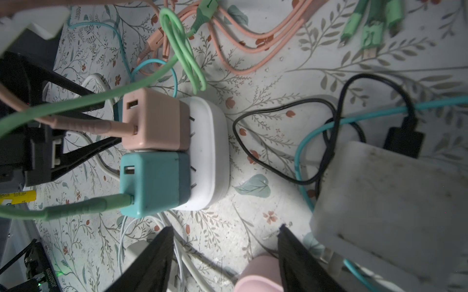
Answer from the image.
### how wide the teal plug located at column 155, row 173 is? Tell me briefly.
Something like 5 centimeters.

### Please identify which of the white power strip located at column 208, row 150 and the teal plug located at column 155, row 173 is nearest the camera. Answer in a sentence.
The teal plug is closer to the camera.

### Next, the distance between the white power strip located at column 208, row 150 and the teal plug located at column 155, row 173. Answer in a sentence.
I get 4 centimeters.

